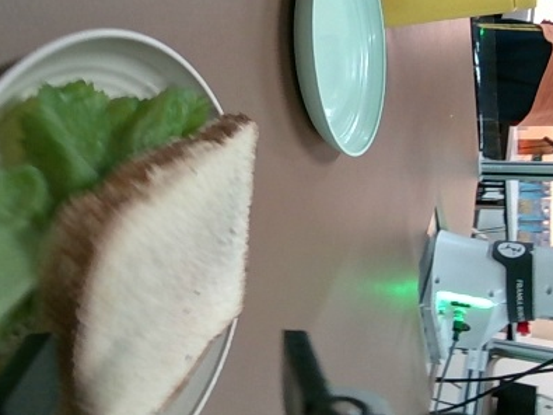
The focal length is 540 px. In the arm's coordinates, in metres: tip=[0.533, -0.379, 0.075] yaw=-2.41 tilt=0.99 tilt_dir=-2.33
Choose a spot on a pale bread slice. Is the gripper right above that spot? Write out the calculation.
Pale bread slice: at (165, 271)
Spot straight below the gripper: (105, 337)
Gap right in the picture ≈ 0.030 m
Gap up in the picture ≈ 0.016 m
Picture right, in the arm's axes = (cos(yaw), sin(yaw)) = (cos(-2.41), sin(-2.41)) = (-0.744, -0.668)
Picture up, in the arm's axes = (-sin(yaw), cos(yaw)) = (0.668, -0.744)
Move = gap right × picture right + gap up × picture up = 0.030 × (-0.744, -0.668) + 0.016 × (0.668, -0.744) = (-0.012, -0.032) m
New position = tip + move = (0.533, -0.379) + (-0.012, -0.032) = (0.521, -0.411) m
Length of the move = √((-0.012)² + (-0.032)²) = 0.034 m
Lined up (within 0.02 m)? 0.034 ≥ 0.02, so no
